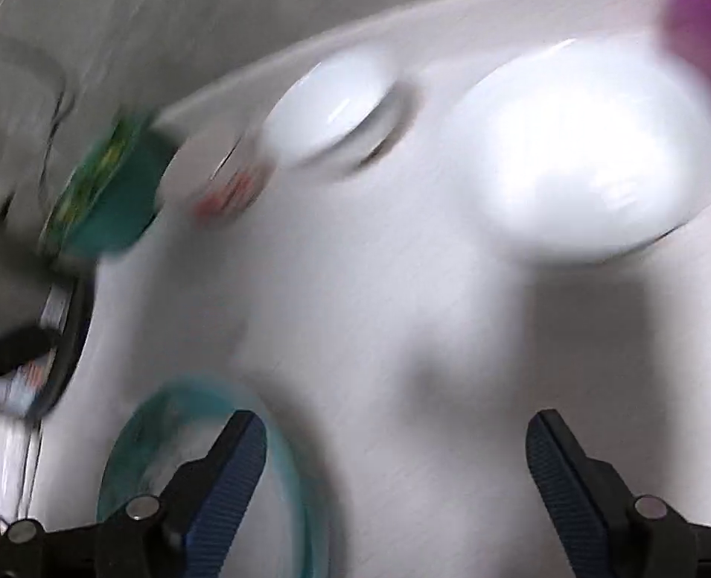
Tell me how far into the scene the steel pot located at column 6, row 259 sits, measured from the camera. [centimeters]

About 42.2 cm.

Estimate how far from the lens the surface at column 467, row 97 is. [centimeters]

About 33.7 cm.

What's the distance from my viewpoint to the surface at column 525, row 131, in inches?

About 11.5 in.

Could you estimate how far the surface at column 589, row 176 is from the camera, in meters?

About 0.252 m.

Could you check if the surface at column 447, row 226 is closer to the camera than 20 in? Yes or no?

Yes.

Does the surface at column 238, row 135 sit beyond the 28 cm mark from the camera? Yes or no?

Yes.

